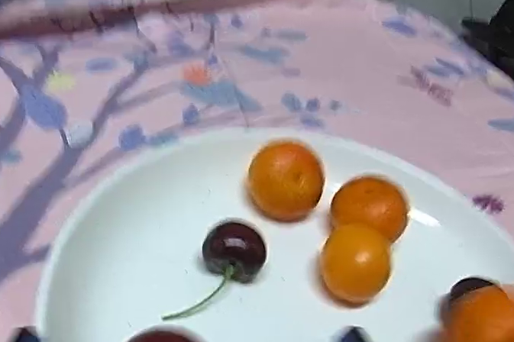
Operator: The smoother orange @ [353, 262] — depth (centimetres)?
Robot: 20.7 centimetres, roughly.
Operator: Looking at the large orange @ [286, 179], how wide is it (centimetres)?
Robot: I'd say 4.2 centimetres.
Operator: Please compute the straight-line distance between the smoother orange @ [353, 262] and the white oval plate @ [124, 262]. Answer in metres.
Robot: Estimated: 0.106 metres.
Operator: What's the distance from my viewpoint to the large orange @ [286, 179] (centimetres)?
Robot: About 24.4 centimetres.
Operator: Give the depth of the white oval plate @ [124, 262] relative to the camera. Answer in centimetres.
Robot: The camera is 21.5 centimetres from the white oval plate @ [124, 262].
